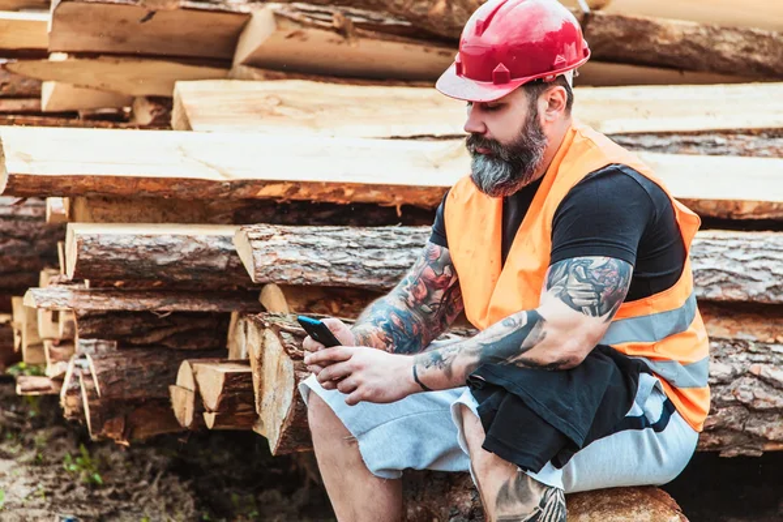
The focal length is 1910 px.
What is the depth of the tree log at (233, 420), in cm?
791.1
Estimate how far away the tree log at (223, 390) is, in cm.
759.9
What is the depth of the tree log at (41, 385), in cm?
1171.4
